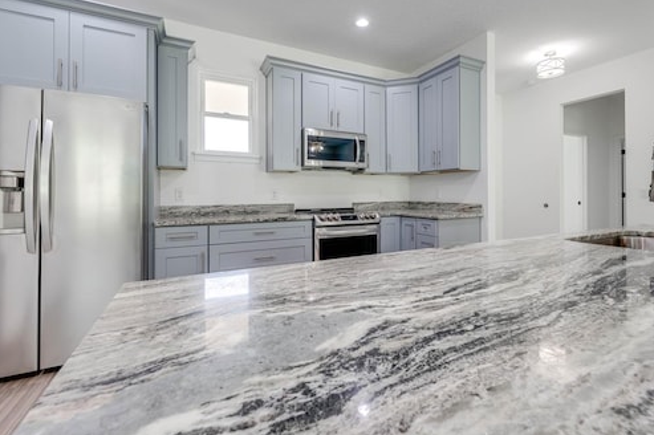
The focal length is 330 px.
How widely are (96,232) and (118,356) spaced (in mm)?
1994

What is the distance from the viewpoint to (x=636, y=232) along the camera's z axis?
1.59 metres

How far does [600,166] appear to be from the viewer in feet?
16.2

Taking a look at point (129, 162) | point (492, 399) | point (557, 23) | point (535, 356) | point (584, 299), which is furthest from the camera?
point (557, 23)

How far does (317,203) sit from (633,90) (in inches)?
153

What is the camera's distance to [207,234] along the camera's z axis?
8.65 feet

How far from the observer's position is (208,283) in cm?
86

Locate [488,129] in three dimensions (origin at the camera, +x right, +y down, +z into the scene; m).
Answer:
(1.64, -0.89, 3.08)

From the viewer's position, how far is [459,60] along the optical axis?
2960 mm

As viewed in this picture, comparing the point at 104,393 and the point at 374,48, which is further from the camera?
the point at 374,48

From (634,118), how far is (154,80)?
16.2 feet

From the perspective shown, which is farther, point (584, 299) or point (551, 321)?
point (584, 299)

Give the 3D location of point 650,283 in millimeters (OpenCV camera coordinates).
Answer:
(799, 160, 746)

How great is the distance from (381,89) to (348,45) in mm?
593

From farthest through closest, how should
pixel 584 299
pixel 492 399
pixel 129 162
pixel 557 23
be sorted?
pixel 557 23
pixel 129 162
pixel 584 299
pixel 492 399

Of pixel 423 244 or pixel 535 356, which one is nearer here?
pixel 535 356

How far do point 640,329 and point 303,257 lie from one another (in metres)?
2.54

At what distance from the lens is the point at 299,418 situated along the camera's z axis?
1.17 feet

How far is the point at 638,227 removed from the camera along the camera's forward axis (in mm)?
1792

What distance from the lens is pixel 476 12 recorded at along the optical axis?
2642 mm

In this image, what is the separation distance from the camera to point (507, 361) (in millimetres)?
445

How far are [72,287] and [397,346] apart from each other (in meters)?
2.31

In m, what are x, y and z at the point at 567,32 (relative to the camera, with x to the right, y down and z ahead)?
(2.41, -1.86, 2.92)
